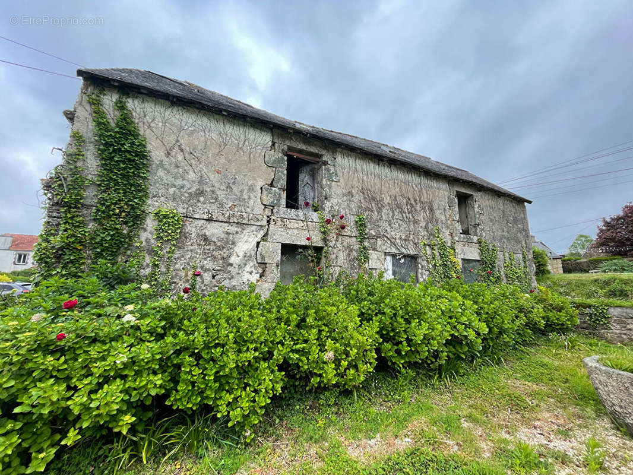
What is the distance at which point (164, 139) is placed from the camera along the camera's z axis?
14.6 ft

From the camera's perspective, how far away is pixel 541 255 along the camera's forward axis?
40.8 ft

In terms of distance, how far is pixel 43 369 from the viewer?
61.6 inches

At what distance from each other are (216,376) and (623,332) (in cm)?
717

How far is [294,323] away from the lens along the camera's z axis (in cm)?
250

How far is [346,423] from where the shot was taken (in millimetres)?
2303

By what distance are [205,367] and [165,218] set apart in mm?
3115

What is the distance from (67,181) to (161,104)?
6.97 feet

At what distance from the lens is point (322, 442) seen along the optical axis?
83.2 inches

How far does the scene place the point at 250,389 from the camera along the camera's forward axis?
2.06 m

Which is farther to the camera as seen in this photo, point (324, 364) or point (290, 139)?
point (290, 139)

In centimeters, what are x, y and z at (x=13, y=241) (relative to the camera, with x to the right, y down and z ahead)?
(-3646, 54, 2781)

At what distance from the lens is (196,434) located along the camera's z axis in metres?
2.03

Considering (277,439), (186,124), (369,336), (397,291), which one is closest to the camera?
(277,439)

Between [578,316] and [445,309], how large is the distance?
408 cm

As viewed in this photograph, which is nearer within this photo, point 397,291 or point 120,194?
point 397,291

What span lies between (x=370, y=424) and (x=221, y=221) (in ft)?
13.1

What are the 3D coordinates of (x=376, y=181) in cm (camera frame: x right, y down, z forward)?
(171, -159, 656)

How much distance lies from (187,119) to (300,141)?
7.99 feet

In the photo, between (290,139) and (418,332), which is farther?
(290,139)

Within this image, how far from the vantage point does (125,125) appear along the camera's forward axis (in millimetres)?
4117

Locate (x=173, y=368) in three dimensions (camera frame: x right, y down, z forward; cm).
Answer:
(-126, 115, 204)

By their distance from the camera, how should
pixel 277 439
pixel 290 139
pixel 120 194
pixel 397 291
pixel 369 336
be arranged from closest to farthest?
pixel 277 439
pixel 369 336
pixel 397 291
pixel 120 194
pixel 290 139
